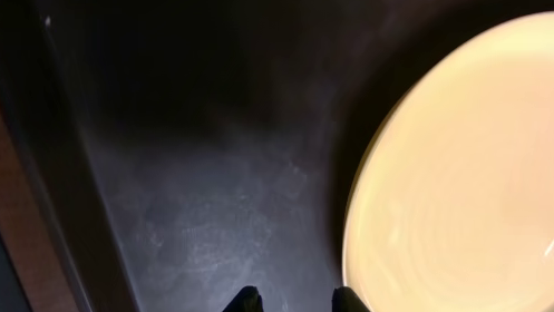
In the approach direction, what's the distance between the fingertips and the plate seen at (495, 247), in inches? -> 3.2 inches
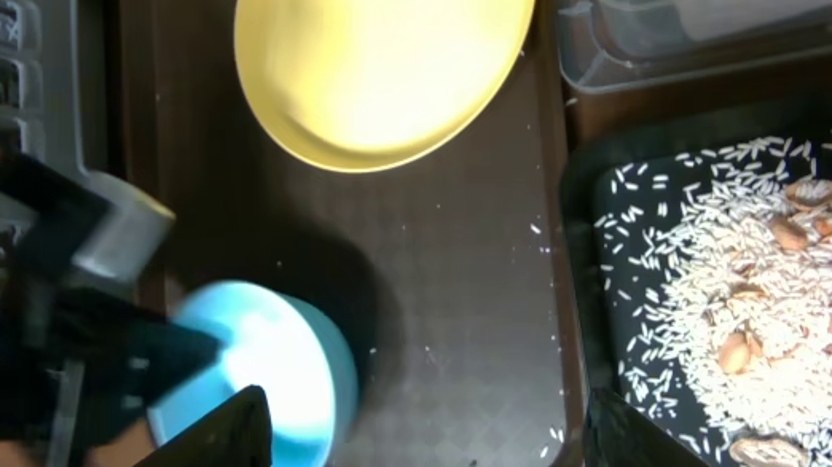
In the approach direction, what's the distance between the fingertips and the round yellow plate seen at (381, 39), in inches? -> 9.7 inches
